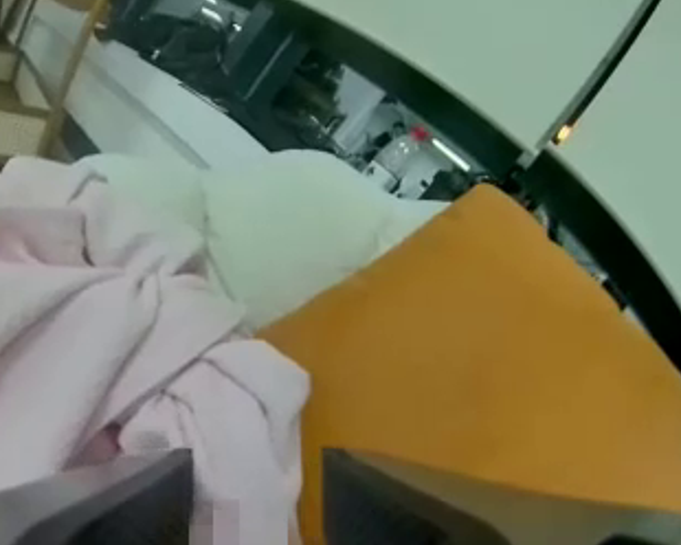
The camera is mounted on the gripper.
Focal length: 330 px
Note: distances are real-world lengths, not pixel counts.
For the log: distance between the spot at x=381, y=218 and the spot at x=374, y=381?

About 21.1 cm apart.

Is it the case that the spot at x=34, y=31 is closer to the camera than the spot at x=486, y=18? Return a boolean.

false

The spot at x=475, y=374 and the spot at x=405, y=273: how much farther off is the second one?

Approximately 5.1 cm.

